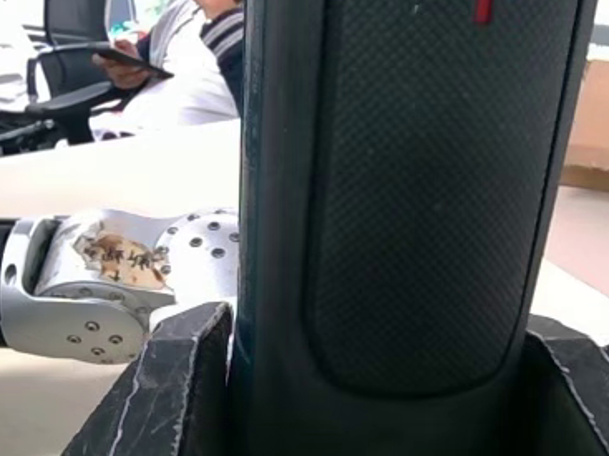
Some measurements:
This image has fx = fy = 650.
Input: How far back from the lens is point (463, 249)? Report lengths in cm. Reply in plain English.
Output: Maybe 6.3 cm.
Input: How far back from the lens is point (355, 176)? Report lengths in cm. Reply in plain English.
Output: Maybe 6.0 cm.
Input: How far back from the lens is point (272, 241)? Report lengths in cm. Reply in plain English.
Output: Maybe 6.4 cm.
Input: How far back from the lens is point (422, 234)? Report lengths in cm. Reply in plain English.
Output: Maybe 6.1 cm.
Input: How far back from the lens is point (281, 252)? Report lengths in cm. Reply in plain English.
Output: Maybe 6.4 cm.
